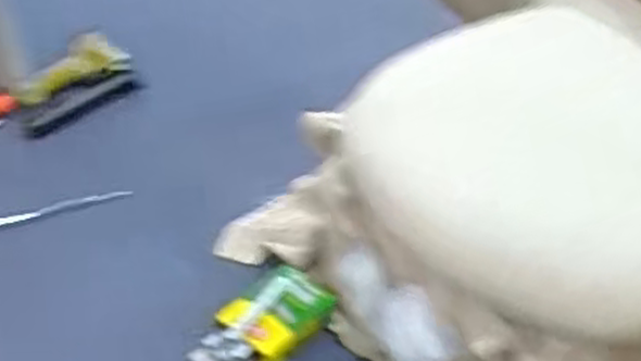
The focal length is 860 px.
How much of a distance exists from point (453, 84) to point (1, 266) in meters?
0.58

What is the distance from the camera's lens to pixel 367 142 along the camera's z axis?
37.21 inches

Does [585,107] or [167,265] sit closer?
[585,107]

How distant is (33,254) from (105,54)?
1.273 feet

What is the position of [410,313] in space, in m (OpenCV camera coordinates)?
(0.086, 0.128, 0.825)

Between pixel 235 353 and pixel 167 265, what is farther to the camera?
pixel 167 265

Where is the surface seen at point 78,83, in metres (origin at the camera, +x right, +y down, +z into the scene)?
(-0.357, -0.144, 1.254)

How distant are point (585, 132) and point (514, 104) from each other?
0.08m

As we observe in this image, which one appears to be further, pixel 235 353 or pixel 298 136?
pixel 298 136

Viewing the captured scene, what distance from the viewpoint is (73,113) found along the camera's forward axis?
3.936ft

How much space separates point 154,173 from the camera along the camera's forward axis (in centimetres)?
110.1

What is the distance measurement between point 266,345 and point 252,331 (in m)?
0.02

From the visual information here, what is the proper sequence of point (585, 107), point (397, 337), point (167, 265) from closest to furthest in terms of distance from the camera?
1. point (397, 337)
2. point (585, 107)
3. point (167, 265)

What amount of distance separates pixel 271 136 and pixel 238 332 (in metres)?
0.30

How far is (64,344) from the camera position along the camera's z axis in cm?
99.1

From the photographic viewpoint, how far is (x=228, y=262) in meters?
1.03

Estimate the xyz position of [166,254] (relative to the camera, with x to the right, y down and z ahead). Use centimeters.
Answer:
(-19.0, 9.2, 104.6)

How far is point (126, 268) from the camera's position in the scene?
1031 millimetres

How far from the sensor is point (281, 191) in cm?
108.8

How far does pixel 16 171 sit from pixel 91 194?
0.12m

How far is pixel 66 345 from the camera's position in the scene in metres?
0.99

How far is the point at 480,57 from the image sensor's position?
99.9 cm

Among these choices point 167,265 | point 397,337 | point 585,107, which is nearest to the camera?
point 397,337
